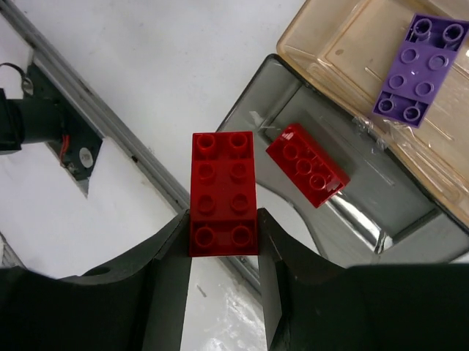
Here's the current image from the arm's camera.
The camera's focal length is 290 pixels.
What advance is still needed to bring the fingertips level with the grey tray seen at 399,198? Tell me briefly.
Still 46 millimetres.
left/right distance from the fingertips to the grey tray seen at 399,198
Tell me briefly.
130 millimetres to the right, roughly.
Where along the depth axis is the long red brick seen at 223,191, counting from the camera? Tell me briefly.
Depth: 137 millimetres.
